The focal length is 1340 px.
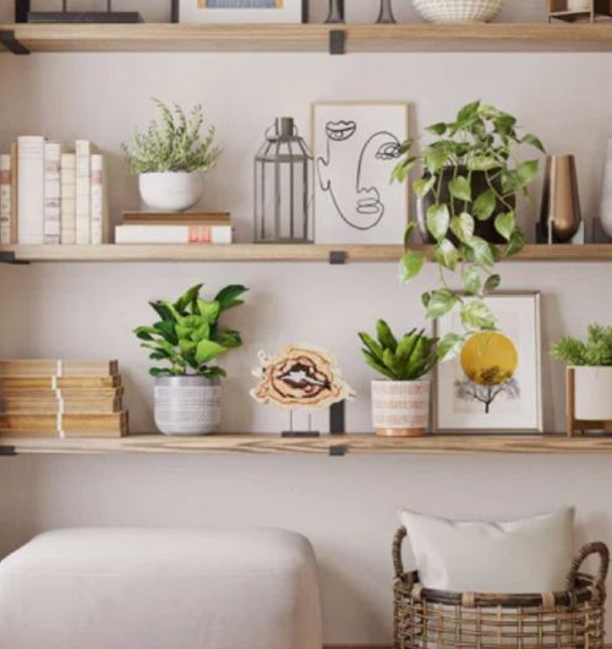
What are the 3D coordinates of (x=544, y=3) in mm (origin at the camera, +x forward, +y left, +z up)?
(3881, -686, 926)

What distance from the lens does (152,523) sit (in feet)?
12.8

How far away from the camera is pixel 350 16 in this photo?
12.7 feet

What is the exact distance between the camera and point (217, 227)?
369cm

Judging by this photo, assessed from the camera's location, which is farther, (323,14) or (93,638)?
(323,14)

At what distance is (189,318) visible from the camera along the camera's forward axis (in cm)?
372

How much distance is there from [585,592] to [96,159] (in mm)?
1772

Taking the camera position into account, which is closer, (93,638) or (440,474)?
(93,638)

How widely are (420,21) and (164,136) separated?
81 centimetres

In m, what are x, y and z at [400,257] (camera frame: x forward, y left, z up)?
(3.65, -0.26, 0.18)

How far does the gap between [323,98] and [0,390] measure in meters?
1.24

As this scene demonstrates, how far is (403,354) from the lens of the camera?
3.71 m

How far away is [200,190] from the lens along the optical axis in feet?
12.4

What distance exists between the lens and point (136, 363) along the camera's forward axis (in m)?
3.90

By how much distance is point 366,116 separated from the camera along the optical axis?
3866 mm

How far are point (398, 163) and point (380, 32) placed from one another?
39 centimetres

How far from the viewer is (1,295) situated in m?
3.90

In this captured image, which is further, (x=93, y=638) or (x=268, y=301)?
(x=268, y=301)

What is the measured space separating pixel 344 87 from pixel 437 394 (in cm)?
93

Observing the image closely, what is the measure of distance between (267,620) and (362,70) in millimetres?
1599

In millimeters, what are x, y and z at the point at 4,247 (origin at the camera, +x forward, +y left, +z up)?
(3655, 823, 209)
